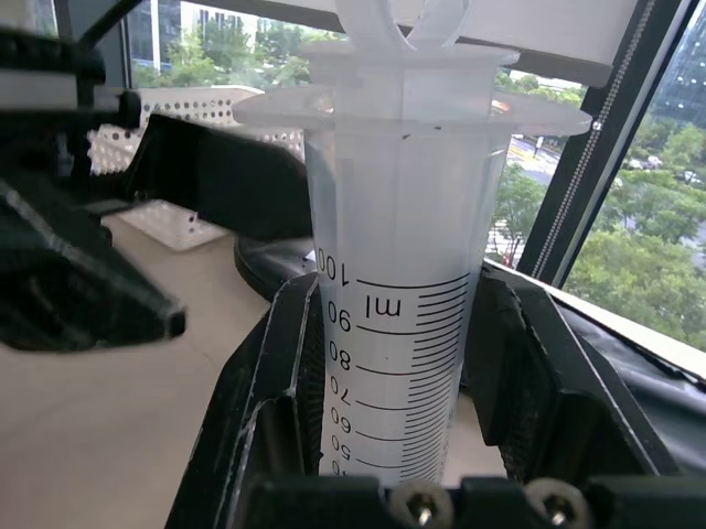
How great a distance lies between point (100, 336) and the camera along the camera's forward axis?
0.07m

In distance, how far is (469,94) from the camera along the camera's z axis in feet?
0.22

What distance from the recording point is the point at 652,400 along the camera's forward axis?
0.32 m

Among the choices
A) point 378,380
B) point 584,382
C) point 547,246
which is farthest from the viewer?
point 547,246

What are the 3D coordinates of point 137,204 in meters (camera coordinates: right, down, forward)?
(-0.064, -0.018, 0.132)

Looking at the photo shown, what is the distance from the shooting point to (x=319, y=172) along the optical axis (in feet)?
0.25

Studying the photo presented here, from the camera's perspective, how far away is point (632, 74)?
53.0cm

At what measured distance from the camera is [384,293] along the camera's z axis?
7.8 cm

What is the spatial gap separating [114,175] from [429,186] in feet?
0.34

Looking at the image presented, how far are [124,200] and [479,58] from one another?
0.11 metres

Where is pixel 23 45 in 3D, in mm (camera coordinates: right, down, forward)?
(-75, -51, 99)

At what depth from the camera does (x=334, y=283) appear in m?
0.08

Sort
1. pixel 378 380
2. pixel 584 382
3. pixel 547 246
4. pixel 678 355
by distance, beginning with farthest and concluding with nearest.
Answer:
pixel 547 246
pixel 678 355
pixel 378 380
pixel 584 382

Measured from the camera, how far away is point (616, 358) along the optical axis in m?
0.35

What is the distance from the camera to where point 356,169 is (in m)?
0.07

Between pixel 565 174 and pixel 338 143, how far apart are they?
66.1cm

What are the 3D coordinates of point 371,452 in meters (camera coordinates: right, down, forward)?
(0.005, 0.043, 0.098)

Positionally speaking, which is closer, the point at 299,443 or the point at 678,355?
the point at 299,443

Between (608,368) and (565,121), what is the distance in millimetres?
39

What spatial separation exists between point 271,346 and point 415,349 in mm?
29

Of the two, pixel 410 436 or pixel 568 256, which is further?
pixel 568 256

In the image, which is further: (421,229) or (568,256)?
(568,256)

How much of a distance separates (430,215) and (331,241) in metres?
0.02
